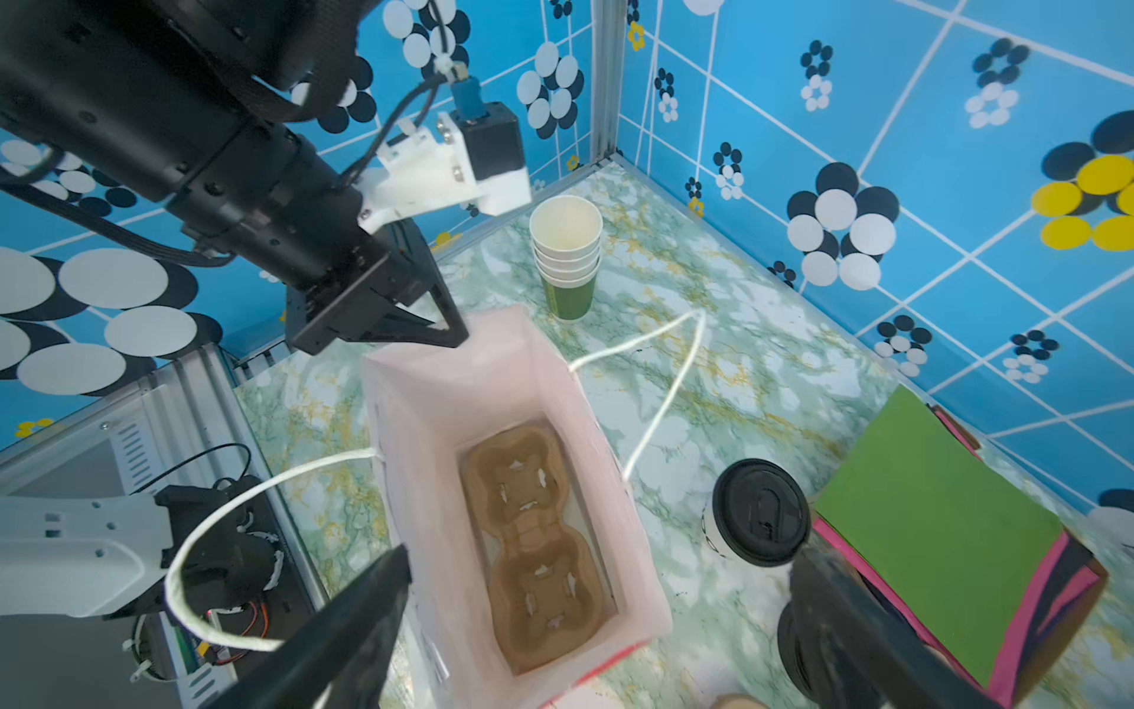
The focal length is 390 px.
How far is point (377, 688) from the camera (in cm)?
8.2
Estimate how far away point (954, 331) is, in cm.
51.9
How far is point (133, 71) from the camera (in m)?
0.13
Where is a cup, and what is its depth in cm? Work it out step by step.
Position in the image: (564, 223)
Edge pixels: (530, 228), (602, 228)
Size in the image = 602 - 530 = 72 px
Actual size ≈ 8.7 cm
Distance from the camera = focal length * actual size / size in the image = 390 * 8.7 / 72 = 47.1 cm
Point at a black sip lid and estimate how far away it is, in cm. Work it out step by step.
Position in the image: (762, 513)
Edge pixels: (732, 549), (788, 474)
Size in the image = sqrt((788 - 732)^2 + (549 - 474)^2) = 94 px
Actual size ≈ 8.5 cm
Distance from the camera = focal length * actual size / size in the image = 390 * 8.5 / 94 = 35.3 cm
